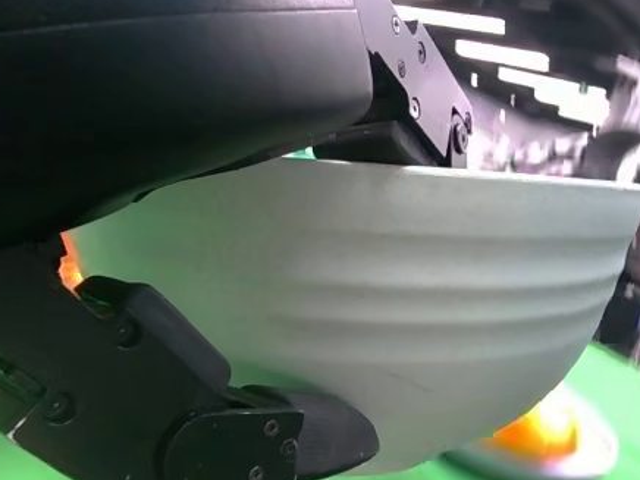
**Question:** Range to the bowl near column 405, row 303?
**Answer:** 16 centimeters.

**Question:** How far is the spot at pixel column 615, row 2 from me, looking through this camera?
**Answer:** 522 centimeters.

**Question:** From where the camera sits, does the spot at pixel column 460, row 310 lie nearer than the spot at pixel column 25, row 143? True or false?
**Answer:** False.

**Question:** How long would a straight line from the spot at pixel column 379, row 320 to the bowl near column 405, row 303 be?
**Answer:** 1 centimeter.

